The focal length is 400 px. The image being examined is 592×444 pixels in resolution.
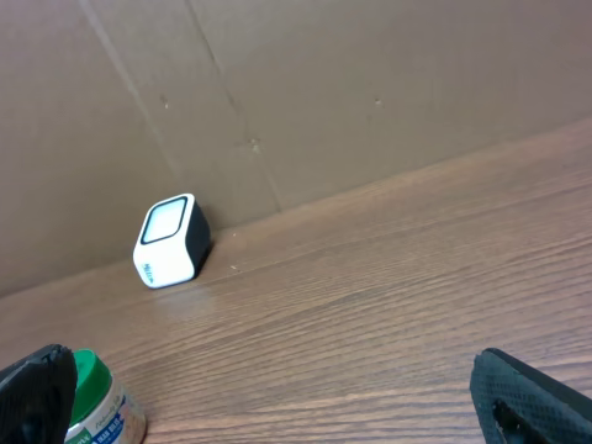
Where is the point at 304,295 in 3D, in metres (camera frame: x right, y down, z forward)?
(0.008, 0.079, 0.435)

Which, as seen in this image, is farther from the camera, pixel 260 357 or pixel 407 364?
pixel 260 357

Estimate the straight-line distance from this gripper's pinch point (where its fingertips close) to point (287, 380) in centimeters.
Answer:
26.3

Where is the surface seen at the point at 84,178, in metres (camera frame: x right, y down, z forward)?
(-0.372, -0.077, 0.688)

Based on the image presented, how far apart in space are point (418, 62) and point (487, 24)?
0.09 meters

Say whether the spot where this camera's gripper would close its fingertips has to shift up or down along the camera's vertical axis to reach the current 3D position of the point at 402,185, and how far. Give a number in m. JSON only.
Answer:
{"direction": "up", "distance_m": 0.086}

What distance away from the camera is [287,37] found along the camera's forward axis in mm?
534

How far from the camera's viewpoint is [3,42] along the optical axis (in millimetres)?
587

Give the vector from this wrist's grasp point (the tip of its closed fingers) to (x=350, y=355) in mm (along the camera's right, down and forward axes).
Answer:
(49, 78, 242)

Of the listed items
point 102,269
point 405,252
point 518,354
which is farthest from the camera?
point 102,269

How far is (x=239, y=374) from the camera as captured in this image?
1.200 ft

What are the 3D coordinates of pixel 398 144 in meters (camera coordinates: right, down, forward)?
(0.150, -0.112, 0.588)

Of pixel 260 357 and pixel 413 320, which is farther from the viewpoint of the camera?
pixel 260 357

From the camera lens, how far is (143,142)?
0.64 meters

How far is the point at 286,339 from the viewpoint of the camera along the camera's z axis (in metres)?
0.38

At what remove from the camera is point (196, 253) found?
1.909 ft

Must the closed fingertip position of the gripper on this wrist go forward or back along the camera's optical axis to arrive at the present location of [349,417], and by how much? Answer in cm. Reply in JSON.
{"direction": "forward", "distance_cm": 19.2}

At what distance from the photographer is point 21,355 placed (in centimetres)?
56.1

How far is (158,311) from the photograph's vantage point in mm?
524

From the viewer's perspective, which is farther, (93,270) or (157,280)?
(93,270)

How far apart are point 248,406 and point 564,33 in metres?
0.56

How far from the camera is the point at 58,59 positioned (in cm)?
58.8

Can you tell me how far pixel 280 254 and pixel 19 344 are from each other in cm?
43.5

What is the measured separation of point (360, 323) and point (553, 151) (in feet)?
1.12

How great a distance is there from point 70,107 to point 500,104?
64.2cm

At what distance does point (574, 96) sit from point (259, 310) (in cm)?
48.8

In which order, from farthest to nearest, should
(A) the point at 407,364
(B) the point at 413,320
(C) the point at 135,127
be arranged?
(C) the point at 135,127
(B) the point at 413,320
(A) the point at 407,364
